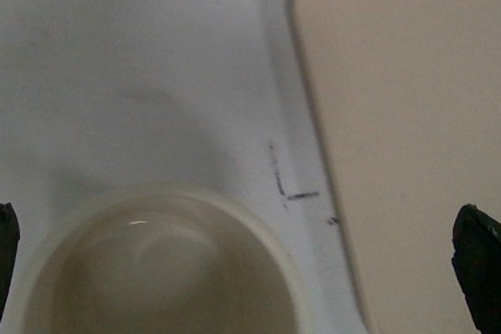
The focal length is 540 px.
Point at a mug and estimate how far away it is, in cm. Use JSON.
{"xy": [165, 305], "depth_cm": 24.1}
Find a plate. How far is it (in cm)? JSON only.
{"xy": [472, 144], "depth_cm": 27.9}
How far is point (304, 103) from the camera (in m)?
0.274
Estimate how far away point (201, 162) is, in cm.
26.0
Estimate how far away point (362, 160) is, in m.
0.269
